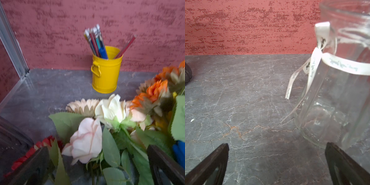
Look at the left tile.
the pale pink rose at pixel (x=87, y=139) side-to-side offset (millimeters) = left: 16
